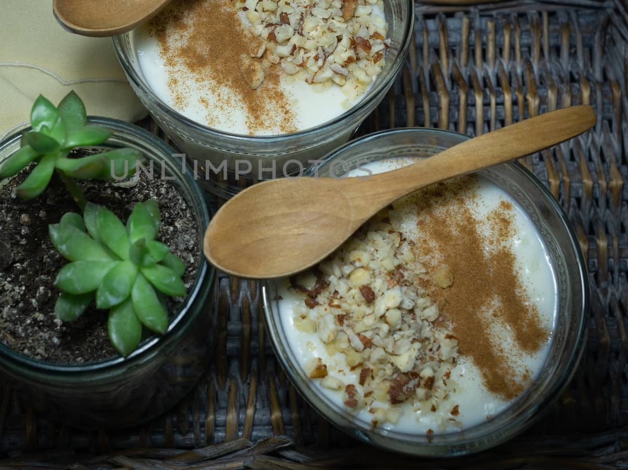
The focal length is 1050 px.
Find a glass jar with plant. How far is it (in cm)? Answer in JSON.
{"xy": [84, 265], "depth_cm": 28.7}
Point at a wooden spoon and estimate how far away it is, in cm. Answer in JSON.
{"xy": [346, 204], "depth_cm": 32.8}
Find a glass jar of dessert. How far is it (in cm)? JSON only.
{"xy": [435, 309], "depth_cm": 32.8}
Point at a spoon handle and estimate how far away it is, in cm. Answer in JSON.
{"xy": [472, 156], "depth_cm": 33.4}
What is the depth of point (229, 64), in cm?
36.1
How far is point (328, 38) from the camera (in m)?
0.356
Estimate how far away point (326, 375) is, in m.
0.323
